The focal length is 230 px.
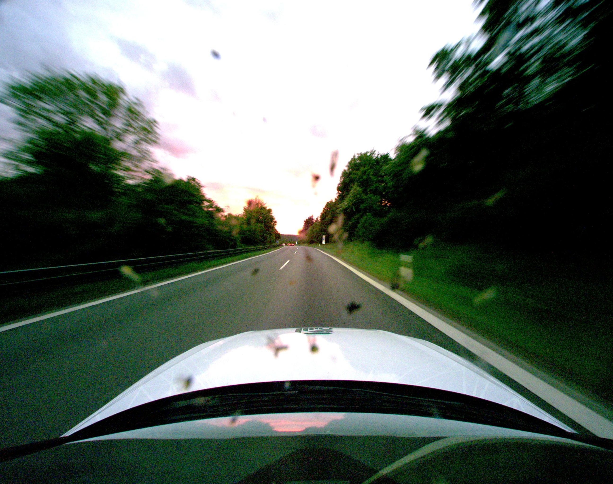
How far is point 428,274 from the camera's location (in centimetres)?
838

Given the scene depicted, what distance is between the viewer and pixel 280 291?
6958 millimetres

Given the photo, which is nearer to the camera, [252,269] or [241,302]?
[241,302]

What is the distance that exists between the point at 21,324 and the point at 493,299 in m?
9.42

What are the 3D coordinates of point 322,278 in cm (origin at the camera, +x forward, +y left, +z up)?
(949, -49, -154)

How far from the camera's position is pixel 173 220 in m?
17.2

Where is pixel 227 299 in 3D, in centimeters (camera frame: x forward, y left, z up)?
(618, 225, -157)

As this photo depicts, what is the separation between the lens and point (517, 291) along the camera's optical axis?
4.74m

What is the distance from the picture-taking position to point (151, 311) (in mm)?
5225

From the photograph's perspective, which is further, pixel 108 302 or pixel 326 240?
pixel 326 240

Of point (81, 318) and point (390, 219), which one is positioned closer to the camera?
point (81, 318)

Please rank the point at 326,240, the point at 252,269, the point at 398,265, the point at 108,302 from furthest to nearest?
the point at 326,240 > the point at 252,269 > the point at 398,265 > the point at 108,302

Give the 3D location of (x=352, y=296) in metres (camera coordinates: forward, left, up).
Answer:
(6.28, -1.15, -1.52)

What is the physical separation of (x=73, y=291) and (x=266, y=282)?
5.37 m

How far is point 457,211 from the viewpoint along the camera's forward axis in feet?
34.3

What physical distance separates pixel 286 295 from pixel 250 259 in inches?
598

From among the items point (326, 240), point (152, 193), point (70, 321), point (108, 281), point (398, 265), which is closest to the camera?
point (70, 321)

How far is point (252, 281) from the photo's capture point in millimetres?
8948

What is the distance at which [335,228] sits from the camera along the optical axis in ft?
194

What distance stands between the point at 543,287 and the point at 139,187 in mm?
22249

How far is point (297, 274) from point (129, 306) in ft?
20.8

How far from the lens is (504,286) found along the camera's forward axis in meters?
5.09

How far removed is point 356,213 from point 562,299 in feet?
110
